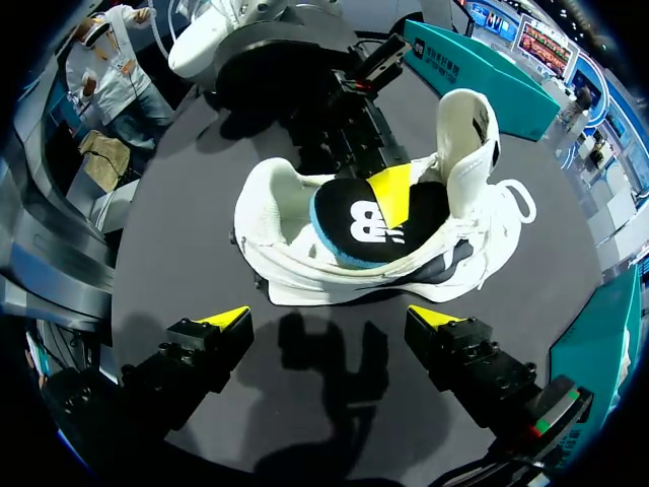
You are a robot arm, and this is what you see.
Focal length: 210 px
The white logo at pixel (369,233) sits 12.3 cm from the camera.
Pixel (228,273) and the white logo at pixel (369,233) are 15.6 cm apart.
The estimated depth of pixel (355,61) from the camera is 10.7 cm.
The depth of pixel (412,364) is 16.3 cm.
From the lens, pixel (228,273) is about 20.4 cm away.
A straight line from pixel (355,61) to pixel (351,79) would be 1.6 cm long.
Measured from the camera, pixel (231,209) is 23.6 cm away.
